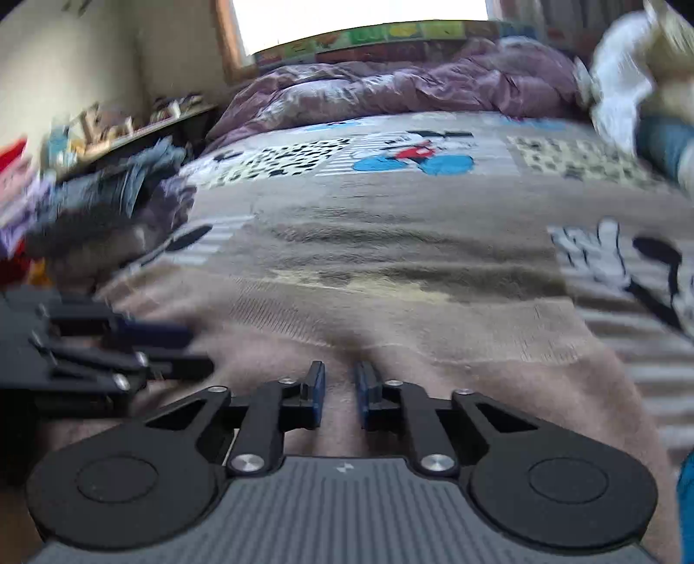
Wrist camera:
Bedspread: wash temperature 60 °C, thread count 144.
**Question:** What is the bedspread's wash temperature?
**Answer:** The bedspread's wash temperature is 60 °C.

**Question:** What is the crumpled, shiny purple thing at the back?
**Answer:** A bunched-up blanket or bedcover

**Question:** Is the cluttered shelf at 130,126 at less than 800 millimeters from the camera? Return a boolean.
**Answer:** false

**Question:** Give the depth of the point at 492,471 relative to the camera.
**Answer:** 50 millimeters

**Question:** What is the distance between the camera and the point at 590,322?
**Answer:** 157 millimeters

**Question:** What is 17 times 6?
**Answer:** 17 times 6 is 102.

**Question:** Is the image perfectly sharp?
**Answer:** No, it's a bit soft and hazy, especially toward the back and edges.

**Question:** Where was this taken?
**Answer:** It looks like a bedroom, with the camera facing across a bed.

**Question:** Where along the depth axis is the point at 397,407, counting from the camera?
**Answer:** 90 millimeters

